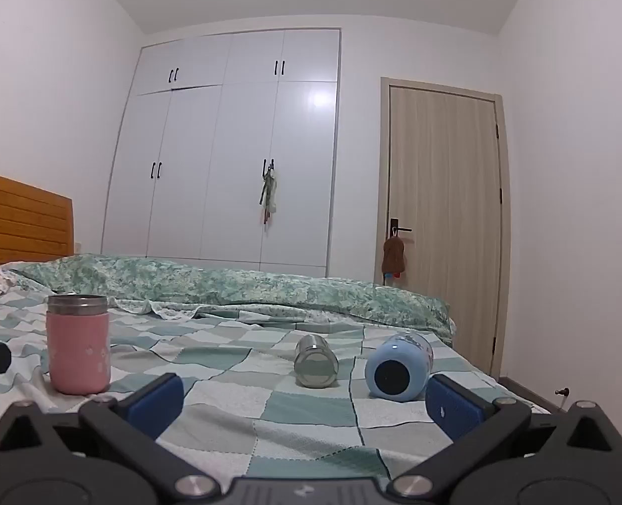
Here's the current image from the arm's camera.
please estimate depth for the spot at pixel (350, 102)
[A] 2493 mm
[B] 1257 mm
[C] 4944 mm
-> [A] 2493 mm
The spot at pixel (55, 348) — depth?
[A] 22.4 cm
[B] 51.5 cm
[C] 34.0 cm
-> [C] 34.0 cm
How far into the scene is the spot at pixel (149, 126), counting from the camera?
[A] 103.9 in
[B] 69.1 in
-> [A] 103.9 in
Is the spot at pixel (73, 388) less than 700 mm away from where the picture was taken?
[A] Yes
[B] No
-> [A] Yes
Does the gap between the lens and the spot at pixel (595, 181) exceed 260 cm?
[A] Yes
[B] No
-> [B] No
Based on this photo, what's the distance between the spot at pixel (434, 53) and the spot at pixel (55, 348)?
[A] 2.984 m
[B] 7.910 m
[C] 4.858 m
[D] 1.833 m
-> [A] 2.984 m
